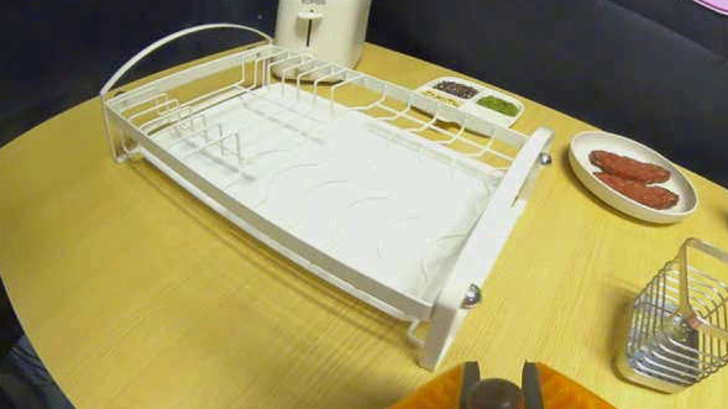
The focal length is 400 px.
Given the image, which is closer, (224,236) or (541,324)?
(541,324)

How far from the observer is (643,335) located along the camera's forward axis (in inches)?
8.77

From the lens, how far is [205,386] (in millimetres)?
222

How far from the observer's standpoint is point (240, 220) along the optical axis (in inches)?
12.28

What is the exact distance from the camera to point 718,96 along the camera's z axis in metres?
0.501

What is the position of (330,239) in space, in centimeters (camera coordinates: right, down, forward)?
(-2.8, 3.1, 32.8)

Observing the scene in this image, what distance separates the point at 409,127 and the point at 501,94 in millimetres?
207

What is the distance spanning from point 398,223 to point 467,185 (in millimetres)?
98

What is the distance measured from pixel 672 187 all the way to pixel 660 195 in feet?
0.212

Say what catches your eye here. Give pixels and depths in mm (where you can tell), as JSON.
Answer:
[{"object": "toaster", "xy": [325, 19], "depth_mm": 511}, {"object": "wire basket", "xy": [691, 316]}, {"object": "wooden table", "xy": [198, 350], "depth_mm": 243}]

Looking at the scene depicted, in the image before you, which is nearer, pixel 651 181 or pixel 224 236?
pixel 224 236

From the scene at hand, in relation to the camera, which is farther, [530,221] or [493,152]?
[493,152]

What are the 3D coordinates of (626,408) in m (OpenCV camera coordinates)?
(0.169, 0.171, 0.206)

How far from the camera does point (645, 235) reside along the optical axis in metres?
0.372

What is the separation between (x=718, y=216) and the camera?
1.359 ft

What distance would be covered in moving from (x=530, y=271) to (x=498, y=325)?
76 millimetres

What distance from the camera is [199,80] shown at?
56.5cm

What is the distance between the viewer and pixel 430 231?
0.340 meters
